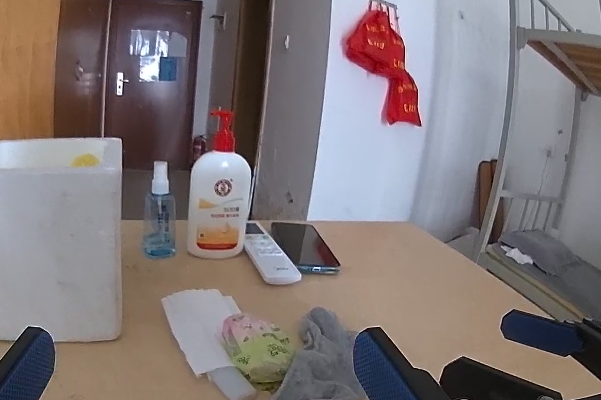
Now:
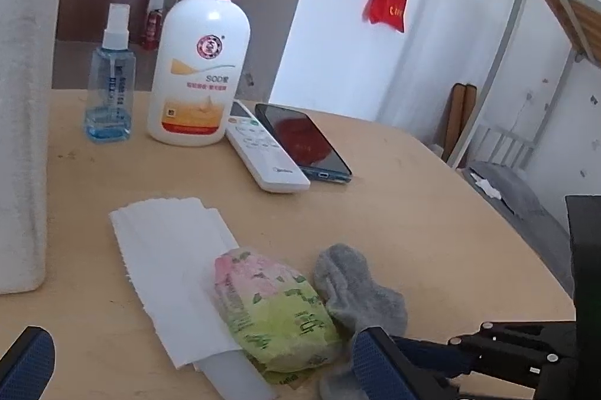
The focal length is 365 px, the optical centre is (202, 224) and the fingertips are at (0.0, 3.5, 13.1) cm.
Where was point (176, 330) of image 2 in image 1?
[198, 357]
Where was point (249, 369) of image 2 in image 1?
[240, 377]
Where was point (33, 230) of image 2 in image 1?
[116, 300]
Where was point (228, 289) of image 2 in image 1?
[229, 335]
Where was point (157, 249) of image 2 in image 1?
[189, 317]
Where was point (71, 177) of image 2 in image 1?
[135, 281]
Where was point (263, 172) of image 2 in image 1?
[267, 271]
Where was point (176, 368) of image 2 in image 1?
[197, 378]
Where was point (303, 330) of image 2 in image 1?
[272, 354]
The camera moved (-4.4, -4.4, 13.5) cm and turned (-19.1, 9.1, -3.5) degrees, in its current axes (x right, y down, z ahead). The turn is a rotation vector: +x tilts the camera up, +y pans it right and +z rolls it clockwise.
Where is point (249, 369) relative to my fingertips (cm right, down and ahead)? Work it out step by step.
Same point in image 1: (240, 377)
Lens distortion: small
Corrected for the turn = (240, 377) rotated by (19.1, -9.1, 3.5) degrees = (176, 247)
Parallax in y = 247 − 369 = -122 px
Pixels from centre = 247 − 224 = 23 px
Depth = (focal length × move down − pixels from centre × move ahead) / parallax = (365 × (-4.4) − 23 × 13.5) / (-122) = (-1606 − 310.5) / (-122) = -1916.5 / (-122) = 15.7 cm
Right of the camera ≈ 2.2 cm
Down from the camera ≈ 6.7 cm
From the fingertips = (right, down, depth) − fingertips = (2.2, 6.7, 15.7) − (0.0, 3.5, 13.1) = (2.2, 3.2, 2.6) cm
Would closing now pinch that exact spot? no
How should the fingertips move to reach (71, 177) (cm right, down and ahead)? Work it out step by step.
Same point in image 1: (135, 281)
Lens distortion: too large to triangulate
Depth by eye ≈ 27.5 cm
Right of the camera ≈ -10.4 cm
Down from the camera ≈ -3.7 cm
From the fingertips = (right, down, depth) − fingertips = (-10.4, -3.7, 27.5) − (0.0, 3.5, 13.1) = (-10.4, -7.2, 14.4) cm
Would closing now pinch that exact spot? no
